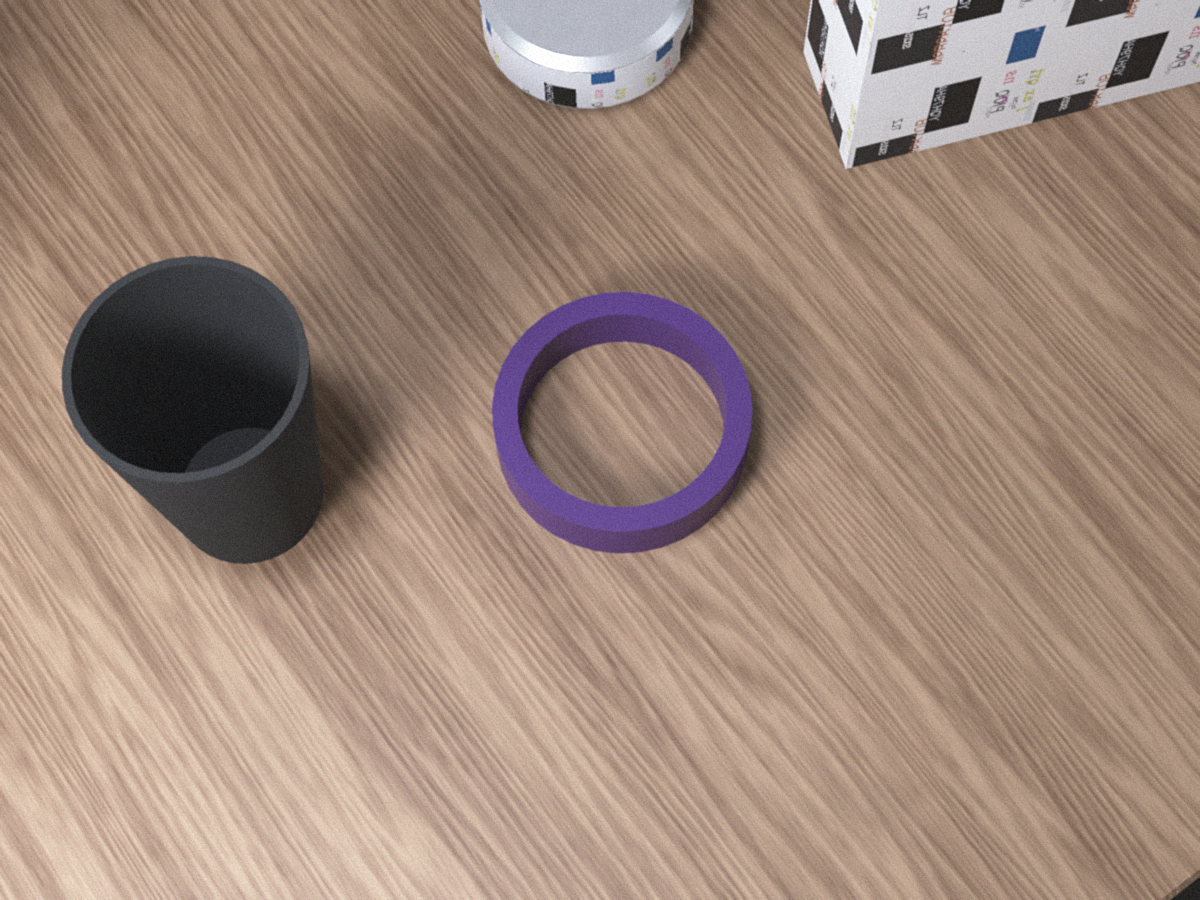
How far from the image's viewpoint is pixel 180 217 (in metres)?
0.790

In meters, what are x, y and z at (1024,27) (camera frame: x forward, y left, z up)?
(0.729, -0.154, 0.153)

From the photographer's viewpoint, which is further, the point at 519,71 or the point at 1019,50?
the point at 519,71

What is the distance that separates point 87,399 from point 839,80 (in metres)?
0.308

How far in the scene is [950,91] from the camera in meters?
0.758

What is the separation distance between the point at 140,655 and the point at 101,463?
0.077 metres

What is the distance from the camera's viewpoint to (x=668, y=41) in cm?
78.2

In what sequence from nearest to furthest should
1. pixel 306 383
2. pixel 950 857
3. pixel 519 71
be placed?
pixel 306 383 → pixel 950 857 → pixel 519 71

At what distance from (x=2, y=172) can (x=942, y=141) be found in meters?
0.372

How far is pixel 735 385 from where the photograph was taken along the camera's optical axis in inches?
28.87

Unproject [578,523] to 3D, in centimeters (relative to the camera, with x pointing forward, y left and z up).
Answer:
(71.4, 0.8, -2.6)

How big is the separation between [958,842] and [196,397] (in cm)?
31.1

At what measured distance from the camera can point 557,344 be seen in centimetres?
74.9

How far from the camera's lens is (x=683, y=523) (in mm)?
721

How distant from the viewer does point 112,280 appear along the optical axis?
78.0 centimetres

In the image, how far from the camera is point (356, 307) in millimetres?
774

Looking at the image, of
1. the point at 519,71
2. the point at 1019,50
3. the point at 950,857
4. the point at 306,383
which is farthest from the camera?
the point at 519,71

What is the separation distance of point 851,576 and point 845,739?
0.198 ft

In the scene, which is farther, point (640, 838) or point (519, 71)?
point (519, 71)

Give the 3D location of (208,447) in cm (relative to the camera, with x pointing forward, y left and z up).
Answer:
(74.9, 14.6, 0.1)

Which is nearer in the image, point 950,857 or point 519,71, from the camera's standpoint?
point 950,857

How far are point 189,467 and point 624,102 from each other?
0.735 feet

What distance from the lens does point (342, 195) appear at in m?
0.792
